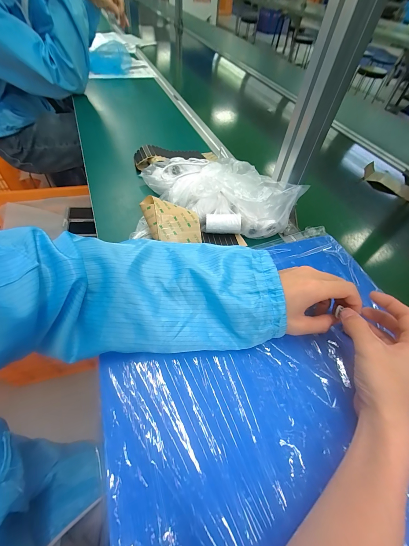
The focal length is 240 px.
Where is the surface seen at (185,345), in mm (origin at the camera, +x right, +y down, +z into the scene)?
(-22, 80, 268)

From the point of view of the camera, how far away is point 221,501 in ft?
0.68

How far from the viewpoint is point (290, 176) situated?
0.38 m

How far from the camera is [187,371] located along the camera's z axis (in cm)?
27.2

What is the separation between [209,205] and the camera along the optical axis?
0.40 meters

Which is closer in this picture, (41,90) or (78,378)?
(41,90)

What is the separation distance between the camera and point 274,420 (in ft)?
0.82

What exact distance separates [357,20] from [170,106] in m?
0.71

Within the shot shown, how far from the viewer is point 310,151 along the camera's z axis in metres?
0.35

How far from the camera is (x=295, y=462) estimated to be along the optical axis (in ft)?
0.75

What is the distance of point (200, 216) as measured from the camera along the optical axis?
398 millimetres

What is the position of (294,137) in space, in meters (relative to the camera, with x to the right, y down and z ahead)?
(0.130, -0.196, 0.350)

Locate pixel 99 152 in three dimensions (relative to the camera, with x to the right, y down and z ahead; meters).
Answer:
(-0.415, -0.476, 0.954)

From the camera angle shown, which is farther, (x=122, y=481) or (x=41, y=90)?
(x=41, y=90)

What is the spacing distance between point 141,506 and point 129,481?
2.0cm

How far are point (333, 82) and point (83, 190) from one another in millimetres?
1013

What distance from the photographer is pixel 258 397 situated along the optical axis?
0.862 feet

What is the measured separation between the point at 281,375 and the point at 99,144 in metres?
1.02

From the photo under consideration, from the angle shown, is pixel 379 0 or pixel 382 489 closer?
pixel 382 489

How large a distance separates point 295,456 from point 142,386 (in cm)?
16.4

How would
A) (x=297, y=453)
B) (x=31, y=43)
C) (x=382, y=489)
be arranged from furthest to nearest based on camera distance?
(x=31, y=43)
(x=297, y=453)
(x=382, y=489)

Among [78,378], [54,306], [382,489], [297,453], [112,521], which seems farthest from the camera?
[78,378]

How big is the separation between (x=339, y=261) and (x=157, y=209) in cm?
30.5
